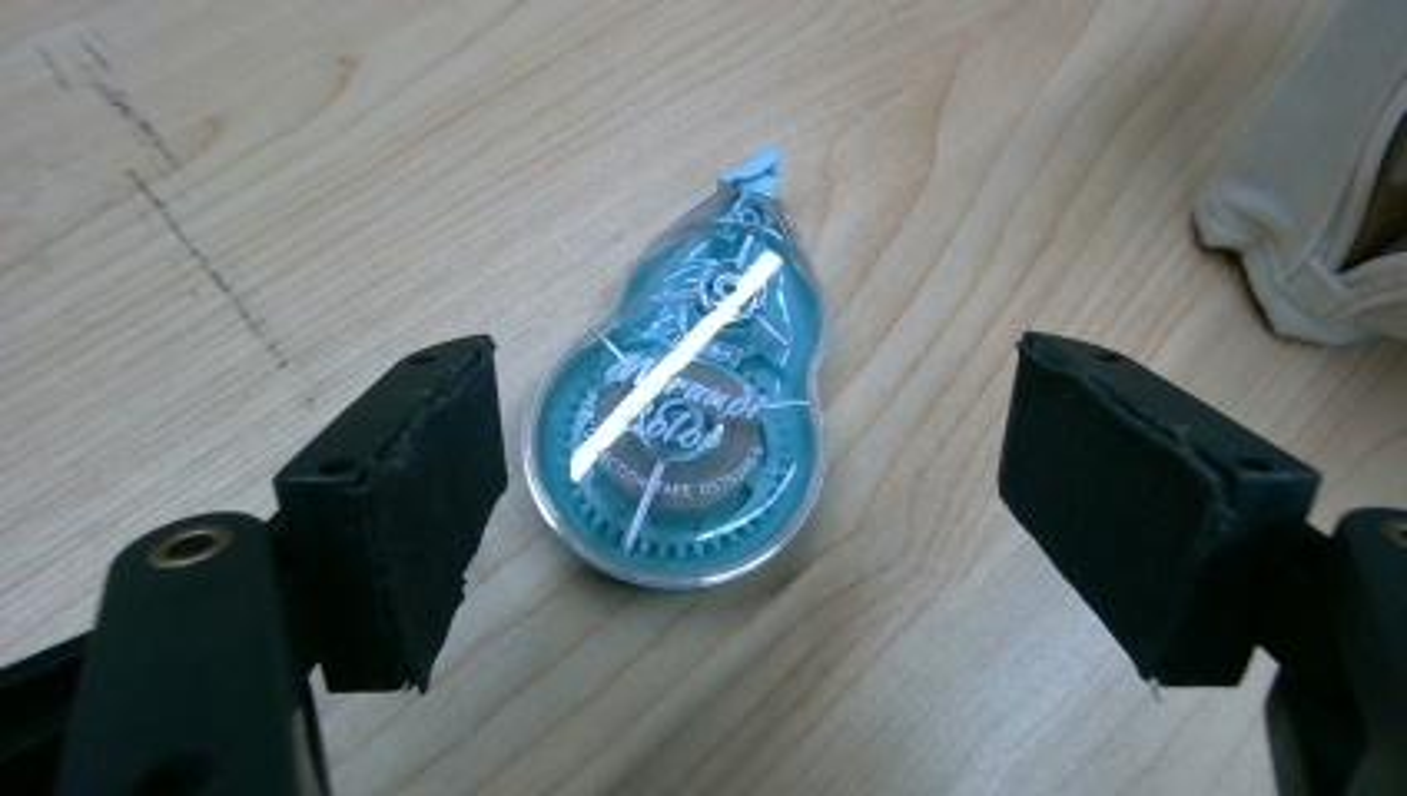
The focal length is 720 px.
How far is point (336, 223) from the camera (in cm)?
14.9
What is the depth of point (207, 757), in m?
0.047
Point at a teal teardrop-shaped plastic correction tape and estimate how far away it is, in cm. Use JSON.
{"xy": [671, 439], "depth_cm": 11.6}
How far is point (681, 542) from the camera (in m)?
0.118
